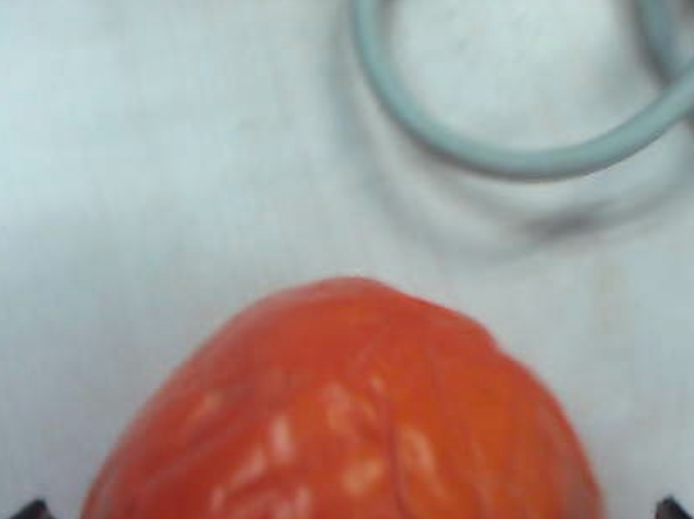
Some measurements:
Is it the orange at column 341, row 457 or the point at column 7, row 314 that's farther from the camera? The point at column 7, row 314 is the more distant one.
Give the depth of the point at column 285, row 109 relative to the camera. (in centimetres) 17.1 centimetres.
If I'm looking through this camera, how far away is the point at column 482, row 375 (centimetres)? The point at column 482, row 375 sits about 10.2 centimetres away.
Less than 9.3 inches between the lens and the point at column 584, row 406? Yes
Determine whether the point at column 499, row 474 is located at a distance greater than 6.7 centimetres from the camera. Yes
